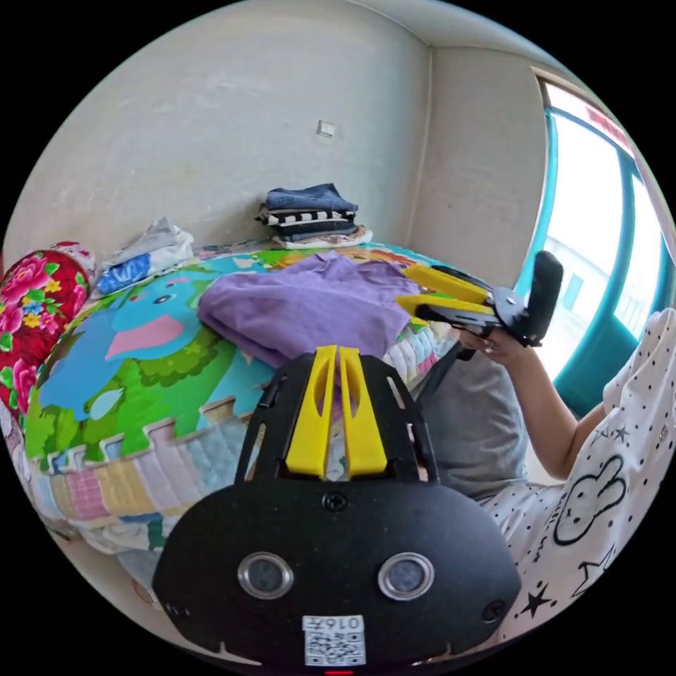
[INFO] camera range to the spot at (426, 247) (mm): 1871
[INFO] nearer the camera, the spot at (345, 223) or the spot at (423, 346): spot at (423, 346)
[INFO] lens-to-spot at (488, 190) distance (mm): 1133
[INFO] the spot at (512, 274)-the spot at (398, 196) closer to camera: spot at (512, 274)
